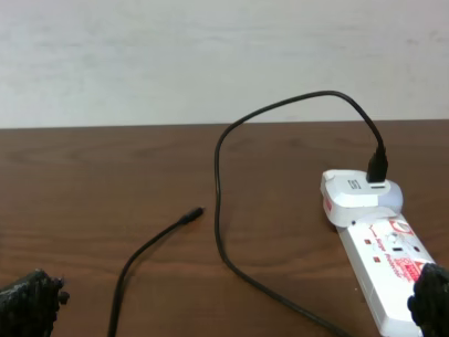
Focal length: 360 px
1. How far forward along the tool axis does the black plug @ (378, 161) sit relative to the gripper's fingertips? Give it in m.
0.24 meters
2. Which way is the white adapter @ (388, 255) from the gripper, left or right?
Right
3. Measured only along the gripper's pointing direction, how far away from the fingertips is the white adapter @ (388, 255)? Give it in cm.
18 centimeters
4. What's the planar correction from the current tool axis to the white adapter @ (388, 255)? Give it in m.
Right 0.14 meters; down 0.12 meters
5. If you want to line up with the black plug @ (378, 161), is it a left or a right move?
Right
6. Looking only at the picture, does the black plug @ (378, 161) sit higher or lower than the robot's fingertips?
Higher
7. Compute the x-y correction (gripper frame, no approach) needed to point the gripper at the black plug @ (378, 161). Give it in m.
Right 0.14 meters; down 0.06 meters
